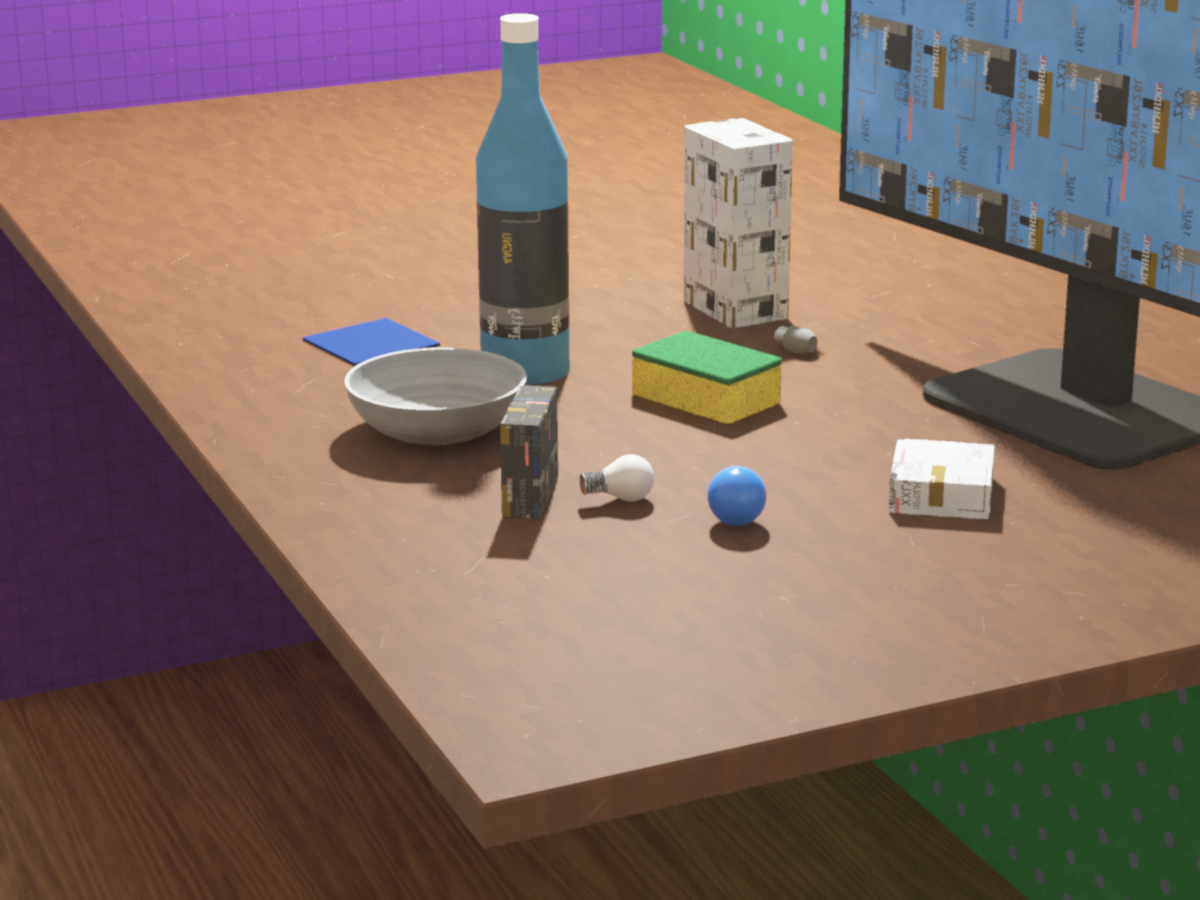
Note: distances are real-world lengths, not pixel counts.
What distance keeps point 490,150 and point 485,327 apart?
0.153m

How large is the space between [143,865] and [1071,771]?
3.423ft

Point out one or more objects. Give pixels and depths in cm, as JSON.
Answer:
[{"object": "ball", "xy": [736, 496], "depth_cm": 176.3}, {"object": "box", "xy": [941, 479], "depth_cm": 179.6}]

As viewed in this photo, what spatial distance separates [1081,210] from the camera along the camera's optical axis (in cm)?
194.6

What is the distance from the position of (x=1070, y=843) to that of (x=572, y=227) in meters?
0.843

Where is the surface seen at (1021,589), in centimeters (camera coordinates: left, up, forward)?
(-28.7, -9.5, 168.4)

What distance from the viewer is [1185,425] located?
194.4cm

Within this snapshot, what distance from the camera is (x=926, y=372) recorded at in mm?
2091

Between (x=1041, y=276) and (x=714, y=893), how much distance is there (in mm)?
823

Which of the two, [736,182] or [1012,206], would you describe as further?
[736,182]

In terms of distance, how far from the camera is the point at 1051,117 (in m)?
1.950

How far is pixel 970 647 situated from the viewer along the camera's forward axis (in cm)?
160.1

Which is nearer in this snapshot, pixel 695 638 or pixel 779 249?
pixel 695 638

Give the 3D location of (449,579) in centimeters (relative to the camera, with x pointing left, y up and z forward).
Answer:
(10.4, -8.9, 170.4)

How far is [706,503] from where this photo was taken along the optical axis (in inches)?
71.95

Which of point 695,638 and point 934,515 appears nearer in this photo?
point 695,638

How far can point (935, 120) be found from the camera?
2.056 m

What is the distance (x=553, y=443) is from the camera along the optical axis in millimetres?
1845
